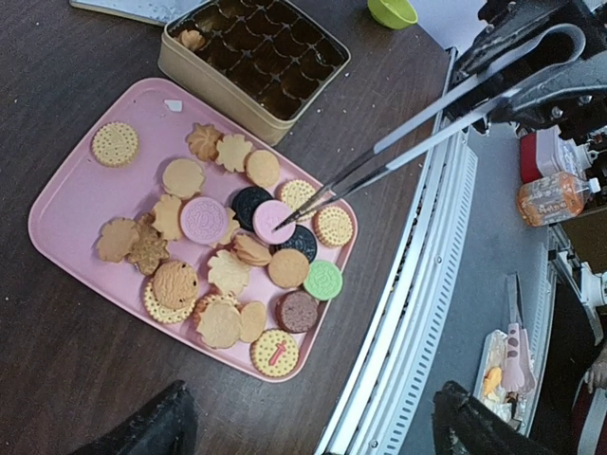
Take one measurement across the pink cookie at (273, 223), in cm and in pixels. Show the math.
Physical size ≈ 4.3 cm
Edges: (266, 202), (280, 242)
Size in the image = √((280 − 266)² + (242 − 202)²) = 42 px
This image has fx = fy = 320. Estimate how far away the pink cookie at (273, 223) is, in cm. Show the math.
Distance from the camera = focal length × physical size / size in the image = 320 × 4.3 / 42 = 32.8 cm
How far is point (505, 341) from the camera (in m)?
0.479
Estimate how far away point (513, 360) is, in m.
0.454
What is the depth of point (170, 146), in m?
0.298
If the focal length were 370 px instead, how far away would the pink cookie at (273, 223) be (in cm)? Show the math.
Distance from the camera = focal length × physical size / size in the image = 370 × 4.3 / 42 = 37.9 cm
